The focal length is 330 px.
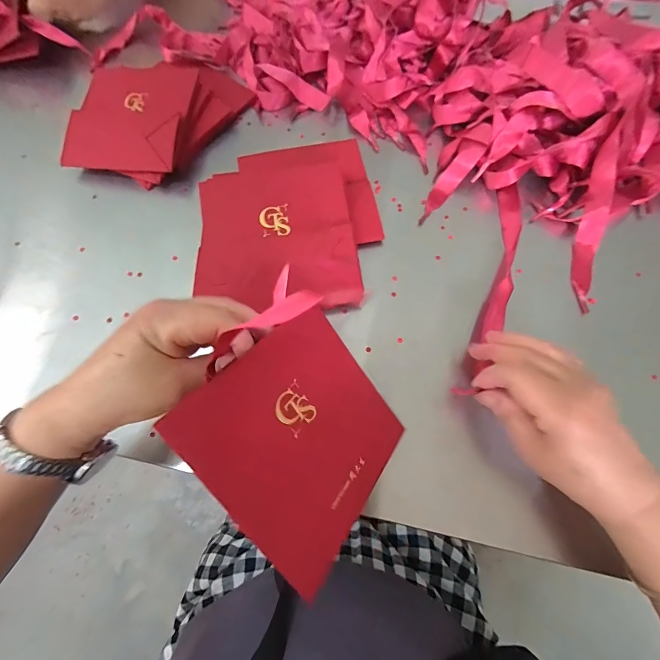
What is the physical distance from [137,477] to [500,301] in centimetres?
112.8

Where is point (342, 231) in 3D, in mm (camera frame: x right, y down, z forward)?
(12, -92, 310)

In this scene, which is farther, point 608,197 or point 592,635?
point 592,635

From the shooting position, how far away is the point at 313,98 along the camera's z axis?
0.41 metres

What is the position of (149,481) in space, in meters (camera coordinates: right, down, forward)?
(-0.545, 0.457, 1.004)

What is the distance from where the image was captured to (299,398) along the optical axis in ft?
0.76

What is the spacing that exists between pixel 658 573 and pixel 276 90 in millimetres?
553

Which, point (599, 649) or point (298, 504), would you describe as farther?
point (599, 649)

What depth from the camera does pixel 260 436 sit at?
0.696 feet

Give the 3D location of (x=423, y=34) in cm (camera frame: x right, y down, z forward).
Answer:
(10.5, -33.2, 37.3)

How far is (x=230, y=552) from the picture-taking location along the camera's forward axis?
1.266ft

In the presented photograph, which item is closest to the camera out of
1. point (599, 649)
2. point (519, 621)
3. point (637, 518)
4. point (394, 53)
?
point (637, 518)

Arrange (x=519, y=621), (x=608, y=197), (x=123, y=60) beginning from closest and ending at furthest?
(x=608, y=197) → (x=123, y=60) → (x=519, y=621)

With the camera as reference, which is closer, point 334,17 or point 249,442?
point 249,442

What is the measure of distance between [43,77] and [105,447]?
57.1 centimetres

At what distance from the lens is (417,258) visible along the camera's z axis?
0.34 metres

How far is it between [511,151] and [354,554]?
446 millimetres

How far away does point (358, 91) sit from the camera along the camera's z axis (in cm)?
40.6

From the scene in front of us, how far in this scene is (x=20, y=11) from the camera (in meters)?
0.43

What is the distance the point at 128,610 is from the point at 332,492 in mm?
1125

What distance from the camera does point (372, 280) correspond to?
332 millimetres

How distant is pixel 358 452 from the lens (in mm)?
250

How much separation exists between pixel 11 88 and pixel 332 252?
1.847 feet
